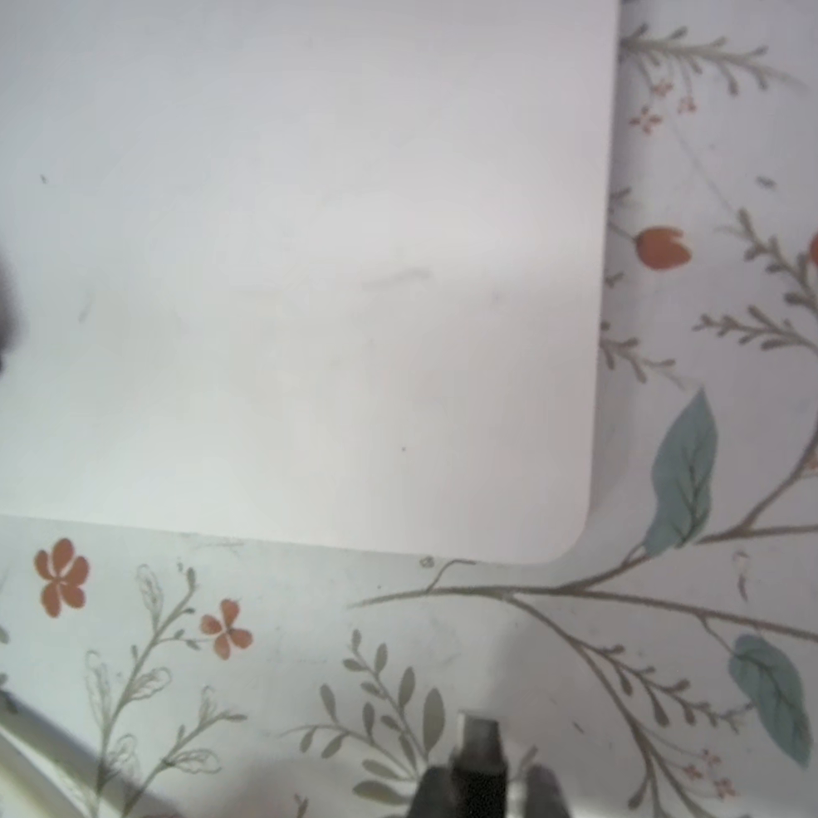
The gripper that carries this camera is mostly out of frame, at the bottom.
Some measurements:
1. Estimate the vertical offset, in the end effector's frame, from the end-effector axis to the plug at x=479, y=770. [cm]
0.2 up
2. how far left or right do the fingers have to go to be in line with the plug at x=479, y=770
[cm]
0.2 to the left
